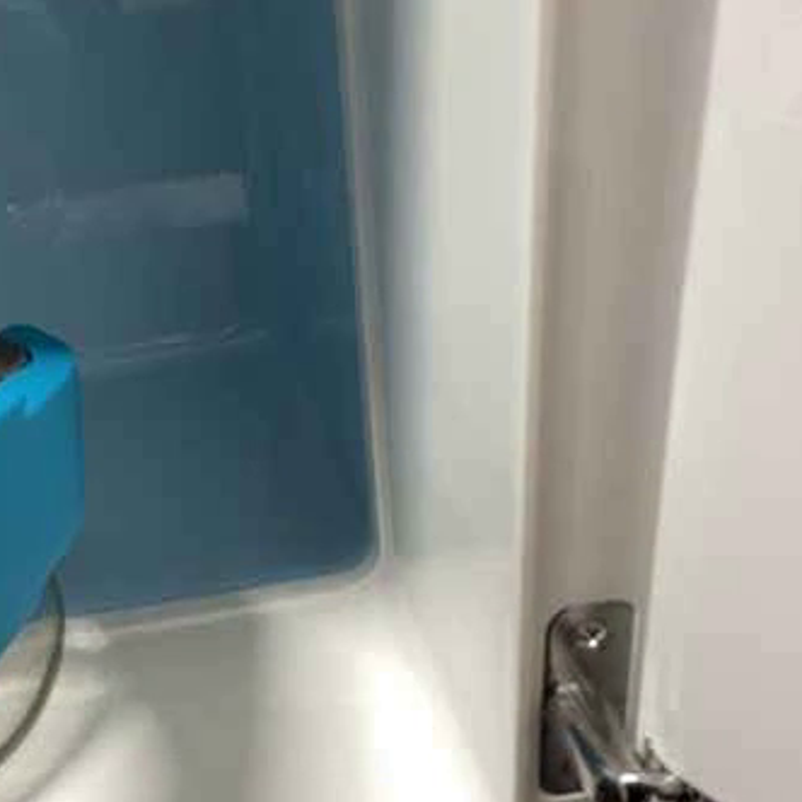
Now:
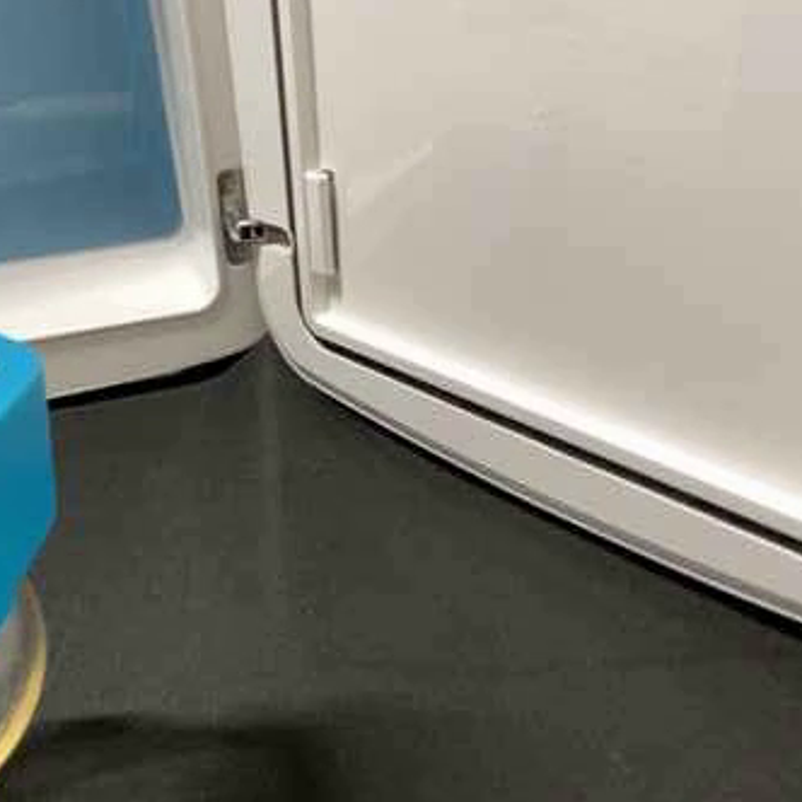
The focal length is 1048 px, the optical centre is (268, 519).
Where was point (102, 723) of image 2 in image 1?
out of view
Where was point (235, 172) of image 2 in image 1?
[610, 615]
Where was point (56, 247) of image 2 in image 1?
[116, 587]
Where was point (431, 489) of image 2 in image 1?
out of view
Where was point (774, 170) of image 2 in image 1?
out of view
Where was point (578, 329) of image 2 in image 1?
out of view
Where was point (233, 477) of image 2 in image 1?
out of view
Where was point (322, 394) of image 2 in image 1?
out of view
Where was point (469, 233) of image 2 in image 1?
out of view
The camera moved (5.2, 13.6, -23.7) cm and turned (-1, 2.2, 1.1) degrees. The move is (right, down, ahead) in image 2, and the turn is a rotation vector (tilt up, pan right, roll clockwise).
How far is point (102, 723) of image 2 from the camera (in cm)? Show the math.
Same point in image 1: out of view, so can't triangulate
Depth by eye ≈ 26.6 cm
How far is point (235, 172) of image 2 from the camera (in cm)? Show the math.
Same point in image 1: (610, 615)
Lens distortion: small
Corrected for the turn = (610, 615) rotated by (1, -2.2, -1.1) degrees = (567, 589)
Parallax in y = 589 − 172 = 417 px
Pixels from centre = 589 − 519 = 70 px
Depth = (focal length × move down − pixels from centre × move ahead) / parallax = (1048 × 13.6 − 70 × (-23.7)) / 417 = (14252.8 − (-1659)) / 417 = 15911.8 / 417 = 38.2 cm
